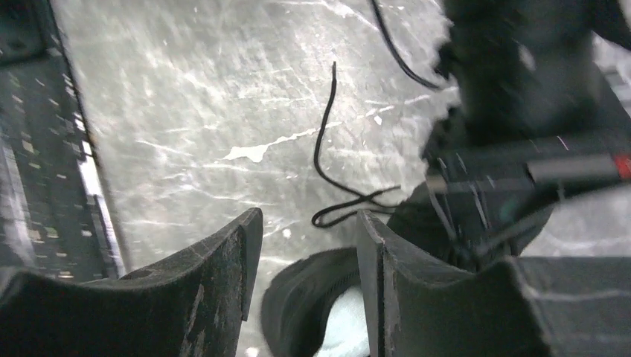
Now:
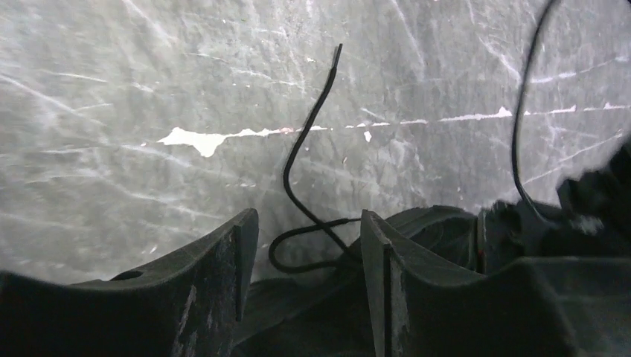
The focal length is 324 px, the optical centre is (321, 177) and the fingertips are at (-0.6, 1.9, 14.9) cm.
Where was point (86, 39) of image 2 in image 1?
[176, 108]
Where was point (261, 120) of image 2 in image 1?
[290, 128]
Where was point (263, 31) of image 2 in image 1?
[276, 71]
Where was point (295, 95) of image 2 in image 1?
[310, 105]
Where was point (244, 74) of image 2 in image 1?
[270, 101]
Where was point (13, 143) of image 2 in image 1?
[147, 177]
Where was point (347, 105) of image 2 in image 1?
[353, 101]
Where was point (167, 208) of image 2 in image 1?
[238, 203]
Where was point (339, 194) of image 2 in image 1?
[368, 171]
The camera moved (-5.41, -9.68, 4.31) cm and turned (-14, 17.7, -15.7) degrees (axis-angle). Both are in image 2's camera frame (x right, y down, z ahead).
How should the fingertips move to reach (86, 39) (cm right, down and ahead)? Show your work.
Same point in image 1: (176, 108)
Lens distortion: small
With the camera's turn undone = (176, 108) rotated by (14, -17.7, 15.7) degrees = (52, -77)
Shift in y = -77 - 39 = -116 px
Pixels from centre = -77 - 177 = -254 px
Depth = (focal length * move down - pixels from centre * move ahead) / shift = (324 * (-9.68) - (-254) * 4.31) / (-116) = (-3136.32 - (-1094.74)) / (-116) = -2041.58 / (-116) = 17.6 cm
Right of the camera ≈ -12.9 cm
Down from the camera ≈ -7.7 cm
From the fingertips = (right, down, depth) - fingertips = (-12.9, -7.7, 17.6) - (-0.6, 1.9, 14.9) = (-12.3, -9.6, 2.7) cm
Would the fingertips close on that exact spot? no
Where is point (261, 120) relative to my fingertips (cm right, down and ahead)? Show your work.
Same point in image 1: (290, 128)
Lens distortion: small
With the camera's turn undone = (290, 128) rotated by (14, -17.7, 15.7) degrees = (206, 12)
Shift in y = 12 - 120 = -108 px
Pixels from centre = 12 - 177 = -165 px
Depth = (focal length * move down - pixels from centre * move ahead) / shift = (324 * (-9.68) - (-165) * 4.31) / (-108) = (-3136.32 - (-711.15)) / (-108) = -2425.17 / (-108) = 22.5 cm
Right of the camera = (x - centre x) * depth / focal length = (261 - 321) * 22.5 / 324 = -4.2 cm
Down from the camera = (y - centre y) * depth / focal length = (120 - 177) * 22.5 / 324 = -4.0 cm
From the fingertips = (right, down, depth) - fingertips = (-4.2, -4.0, 22.5) - (-0.6, 1.9, 14.9) = (-3.6, -5.9, 7.6) cm
Would the fingertips close on that exact spot? no
